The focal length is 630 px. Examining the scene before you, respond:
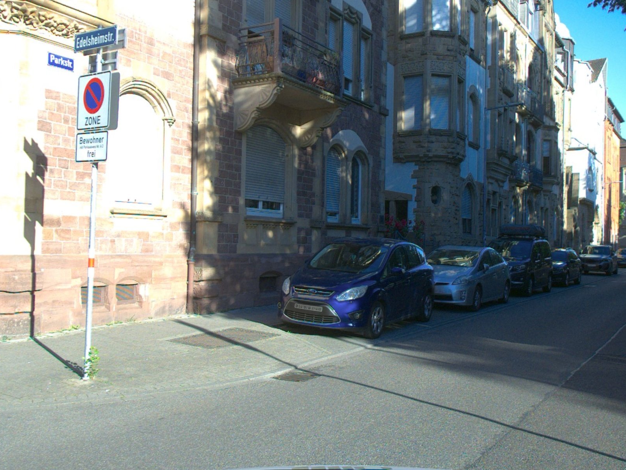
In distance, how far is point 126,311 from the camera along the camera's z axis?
10.8 meters

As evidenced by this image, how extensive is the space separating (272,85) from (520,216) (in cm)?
2484

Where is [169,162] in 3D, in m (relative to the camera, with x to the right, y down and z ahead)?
(-2.66, -1.28, 11.68)

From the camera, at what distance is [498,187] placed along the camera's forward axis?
3032 centimetres

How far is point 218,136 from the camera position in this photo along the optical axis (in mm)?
12508

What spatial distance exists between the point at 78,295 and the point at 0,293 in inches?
48.9

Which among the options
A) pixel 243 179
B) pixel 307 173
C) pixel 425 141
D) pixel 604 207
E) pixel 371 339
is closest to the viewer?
pixel 371 339

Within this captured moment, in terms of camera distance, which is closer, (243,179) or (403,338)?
(403,338)

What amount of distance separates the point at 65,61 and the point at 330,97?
19.0 ft

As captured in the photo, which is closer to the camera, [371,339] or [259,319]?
[371,339]

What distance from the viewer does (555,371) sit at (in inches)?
323

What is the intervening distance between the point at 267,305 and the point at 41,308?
5.41 metres

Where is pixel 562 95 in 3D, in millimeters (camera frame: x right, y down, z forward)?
(17100, -9079, 43344)

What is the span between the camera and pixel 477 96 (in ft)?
90.1

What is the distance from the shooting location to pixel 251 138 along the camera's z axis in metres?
13.7

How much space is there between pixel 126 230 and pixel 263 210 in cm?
395

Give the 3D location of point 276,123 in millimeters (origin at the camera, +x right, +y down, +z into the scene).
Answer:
(-812, -2389, 14199)

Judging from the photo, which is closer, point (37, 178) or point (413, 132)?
point (37, 178)

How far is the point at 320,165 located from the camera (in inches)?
620

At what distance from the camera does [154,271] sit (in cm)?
1132

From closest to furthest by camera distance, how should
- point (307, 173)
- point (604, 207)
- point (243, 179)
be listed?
point (243, 179), point (307, 173), point (604, 207)

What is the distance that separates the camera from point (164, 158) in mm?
11616

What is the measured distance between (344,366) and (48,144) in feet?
17.9
